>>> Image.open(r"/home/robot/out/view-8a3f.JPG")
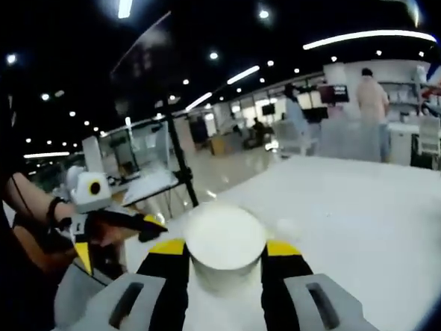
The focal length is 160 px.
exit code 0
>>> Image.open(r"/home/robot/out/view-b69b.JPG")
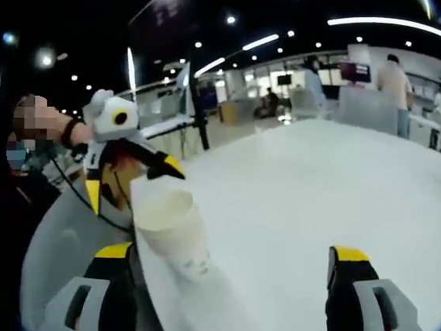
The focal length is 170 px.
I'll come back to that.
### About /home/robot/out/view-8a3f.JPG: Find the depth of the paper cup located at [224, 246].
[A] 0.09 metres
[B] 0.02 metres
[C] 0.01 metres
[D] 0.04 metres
A

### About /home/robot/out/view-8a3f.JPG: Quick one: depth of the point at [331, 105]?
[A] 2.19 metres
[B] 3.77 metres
A

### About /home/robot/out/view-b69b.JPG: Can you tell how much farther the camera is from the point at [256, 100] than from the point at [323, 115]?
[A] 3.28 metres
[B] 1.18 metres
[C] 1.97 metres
A

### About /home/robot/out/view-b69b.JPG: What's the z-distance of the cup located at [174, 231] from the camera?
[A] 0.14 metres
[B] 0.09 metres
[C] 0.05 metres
A

